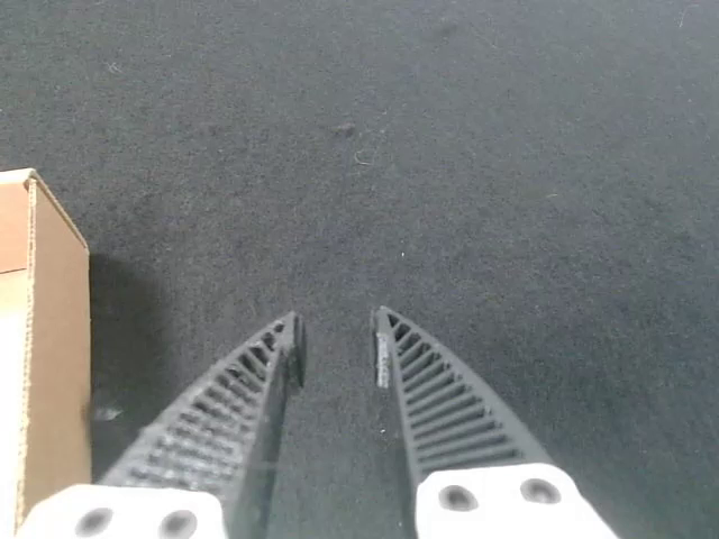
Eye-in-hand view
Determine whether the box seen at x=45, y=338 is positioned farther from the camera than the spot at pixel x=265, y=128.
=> no
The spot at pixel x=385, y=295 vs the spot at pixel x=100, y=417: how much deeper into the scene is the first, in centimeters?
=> 3.2 centimeters
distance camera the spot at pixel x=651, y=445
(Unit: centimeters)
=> 18.8 centimeters
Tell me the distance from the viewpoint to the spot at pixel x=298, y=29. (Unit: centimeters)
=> 32.4 centimeters
